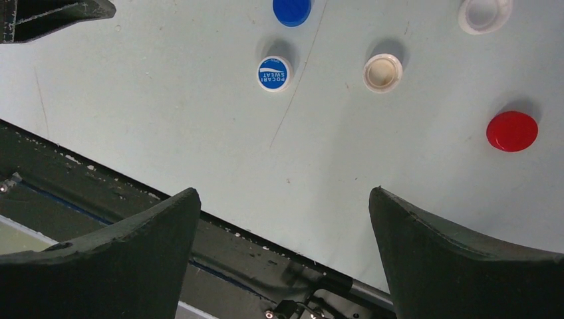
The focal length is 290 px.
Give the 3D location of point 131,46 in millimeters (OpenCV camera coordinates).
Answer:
(-145, -107, 268)

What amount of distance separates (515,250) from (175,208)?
0.114 m

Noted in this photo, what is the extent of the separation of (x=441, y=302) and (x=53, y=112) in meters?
0.379

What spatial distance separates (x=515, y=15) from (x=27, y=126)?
1.553 feet

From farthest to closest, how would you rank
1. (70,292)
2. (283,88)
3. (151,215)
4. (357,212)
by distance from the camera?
(357,212) > (283,88) > (151,215) > (70,292)

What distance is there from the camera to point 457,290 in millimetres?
72

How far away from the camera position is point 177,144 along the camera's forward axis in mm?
289

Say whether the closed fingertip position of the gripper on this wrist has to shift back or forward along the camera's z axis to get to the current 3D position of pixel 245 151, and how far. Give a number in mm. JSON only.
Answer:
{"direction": "forward", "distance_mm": 129}

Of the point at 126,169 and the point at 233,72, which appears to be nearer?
the point at 233,72

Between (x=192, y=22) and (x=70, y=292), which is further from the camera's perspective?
(x=192, y=22)

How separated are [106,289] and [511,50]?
28.8 centimetres

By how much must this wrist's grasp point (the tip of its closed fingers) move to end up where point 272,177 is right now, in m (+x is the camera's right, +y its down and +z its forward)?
(-0.011, -0.001, 0.131)

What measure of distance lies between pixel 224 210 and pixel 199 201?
5.98 inches

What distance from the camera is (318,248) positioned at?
0.965 ft

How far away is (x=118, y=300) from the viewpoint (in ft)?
0.260

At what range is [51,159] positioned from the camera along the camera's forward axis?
319mm

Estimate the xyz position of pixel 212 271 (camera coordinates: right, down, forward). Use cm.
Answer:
(-8.1, 12.6, 32.1)

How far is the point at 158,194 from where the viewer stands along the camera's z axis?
0.310 metres

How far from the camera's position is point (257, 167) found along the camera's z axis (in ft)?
0.921

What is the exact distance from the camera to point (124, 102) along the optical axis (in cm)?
28.6

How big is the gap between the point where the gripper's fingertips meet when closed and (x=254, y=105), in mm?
136

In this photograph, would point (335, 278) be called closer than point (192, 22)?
No

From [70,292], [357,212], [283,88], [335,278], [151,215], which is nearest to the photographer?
[70,292]

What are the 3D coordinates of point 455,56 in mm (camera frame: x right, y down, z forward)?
(135, -82, 224)

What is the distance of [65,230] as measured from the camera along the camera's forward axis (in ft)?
1.118

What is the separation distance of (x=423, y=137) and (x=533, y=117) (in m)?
0.083

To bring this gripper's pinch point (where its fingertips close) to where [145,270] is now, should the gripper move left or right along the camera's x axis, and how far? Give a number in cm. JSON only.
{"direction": "left", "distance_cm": 4.5}
